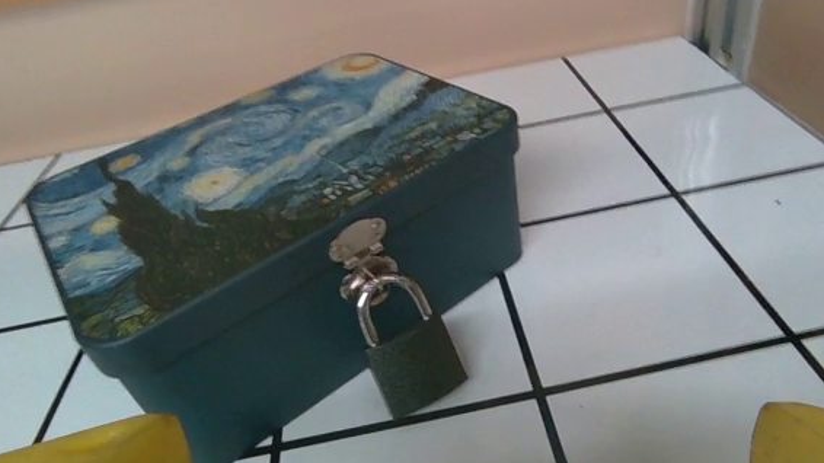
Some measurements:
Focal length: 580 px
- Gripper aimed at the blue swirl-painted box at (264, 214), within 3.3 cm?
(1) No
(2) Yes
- 1
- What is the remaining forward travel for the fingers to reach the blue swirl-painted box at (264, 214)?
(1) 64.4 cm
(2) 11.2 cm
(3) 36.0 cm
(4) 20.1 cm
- 2
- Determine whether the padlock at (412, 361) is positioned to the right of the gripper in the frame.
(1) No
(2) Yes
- 1
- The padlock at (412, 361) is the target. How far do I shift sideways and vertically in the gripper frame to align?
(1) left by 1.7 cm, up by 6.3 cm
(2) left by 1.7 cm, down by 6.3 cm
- 2
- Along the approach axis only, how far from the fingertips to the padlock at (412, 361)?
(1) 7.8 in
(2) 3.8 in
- 2
